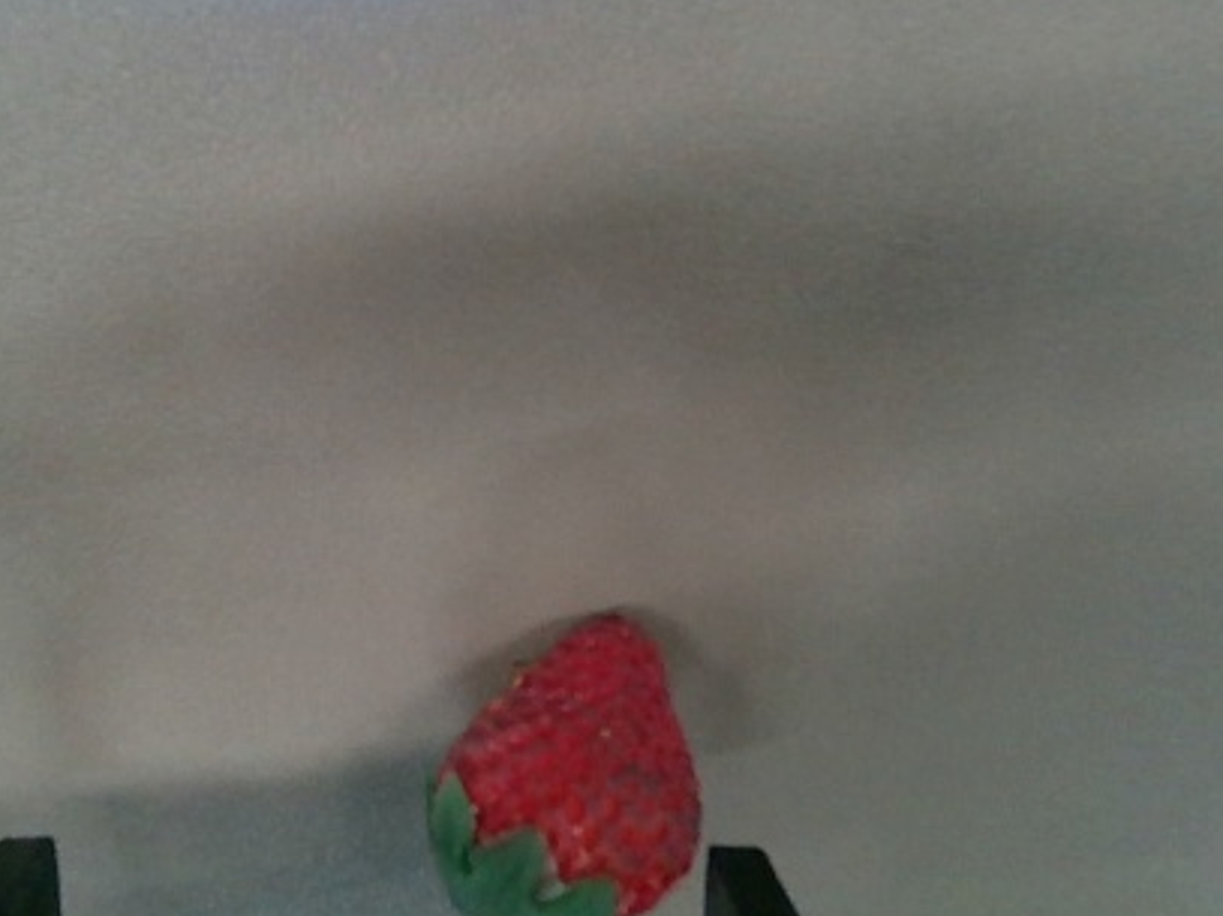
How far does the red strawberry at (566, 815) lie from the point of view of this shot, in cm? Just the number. 13.1
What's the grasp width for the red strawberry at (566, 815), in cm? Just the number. 3.4
